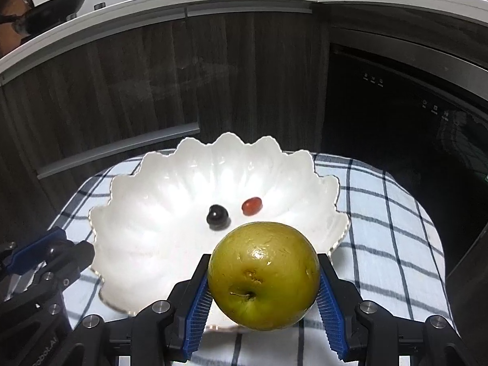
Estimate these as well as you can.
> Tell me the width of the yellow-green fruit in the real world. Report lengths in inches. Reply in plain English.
Approximately 1.7 inches.
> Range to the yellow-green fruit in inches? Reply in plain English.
Close to 3.2 inches.
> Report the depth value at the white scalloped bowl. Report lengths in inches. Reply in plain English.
That's 11.7 inches.
